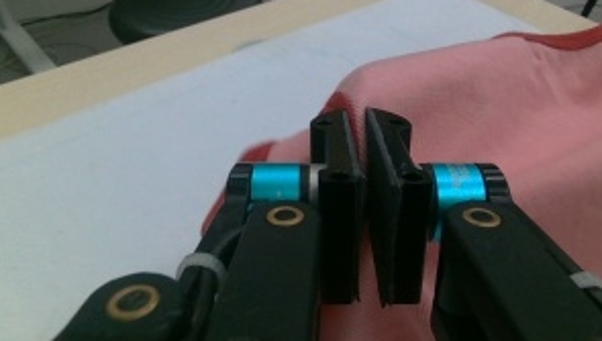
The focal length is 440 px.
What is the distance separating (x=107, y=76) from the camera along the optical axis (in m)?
0.343

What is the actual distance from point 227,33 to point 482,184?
1.190 feet

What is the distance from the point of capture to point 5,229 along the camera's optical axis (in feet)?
0.762

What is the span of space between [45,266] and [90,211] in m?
0.035

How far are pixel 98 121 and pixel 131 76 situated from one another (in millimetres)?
67

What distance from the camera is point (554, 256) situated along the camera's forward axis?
0.067 m

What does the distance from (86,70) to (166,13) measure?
0.545 m

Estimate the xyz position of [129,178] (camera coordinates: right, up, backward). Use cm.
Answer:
(-9.9, -0.4, -26.1)

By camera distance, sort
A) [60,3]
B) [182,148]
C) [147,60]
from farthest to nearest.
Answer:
1. [60,3]
2. [147,60]
3. [182,148]

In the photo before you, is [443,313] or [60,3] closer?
[443,313]

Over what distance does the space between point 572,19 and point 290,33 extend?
1.062ft

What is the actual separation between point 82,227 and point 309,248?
0.677 ft

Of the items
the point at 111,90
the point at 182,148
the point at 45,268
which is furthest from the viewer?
the point at 111,90

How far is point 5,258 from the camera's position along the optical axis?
22.2 centimetres

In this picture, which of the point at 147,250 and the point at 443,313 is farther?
the point at 147,250

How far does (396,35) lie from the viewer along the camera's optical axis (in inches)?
15.71

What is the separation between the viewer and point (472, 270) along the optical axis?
63 millimetres

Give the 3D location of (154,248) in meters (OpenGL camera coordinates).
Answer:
(-0.074, -0.039, -0.230)

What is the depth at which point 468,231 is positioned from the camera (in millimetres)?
68

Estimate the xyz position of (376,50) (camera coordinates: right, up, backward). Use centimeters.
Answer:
(6.6, 10.5, -37.8)

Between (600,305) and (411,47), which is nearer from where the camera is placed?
(600,305)

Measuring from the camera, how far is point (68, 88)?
0.329 meters

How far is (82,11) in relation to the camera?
1.594 m
